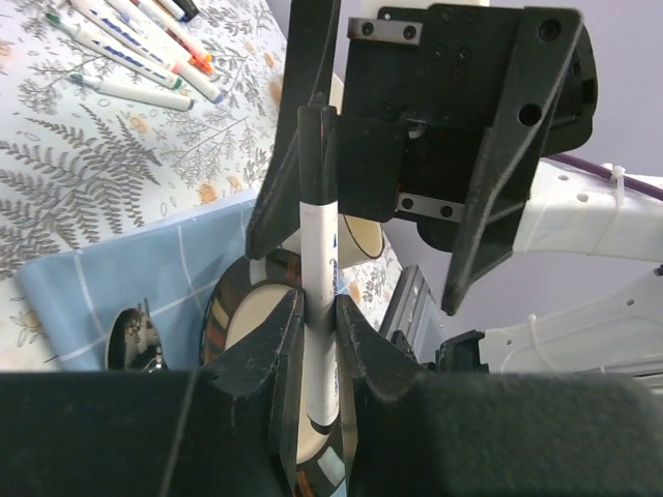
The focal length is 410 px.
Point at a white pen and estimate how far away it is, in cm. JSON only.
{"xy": [130, 92], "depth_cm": 33.3}
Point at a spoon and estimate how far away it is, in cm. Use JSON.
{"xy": [135, 342], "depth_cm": 24.4}
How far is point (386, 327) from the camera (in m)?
0.604
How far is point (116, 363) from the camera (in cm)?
23.6
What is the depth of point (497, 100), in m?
0.165
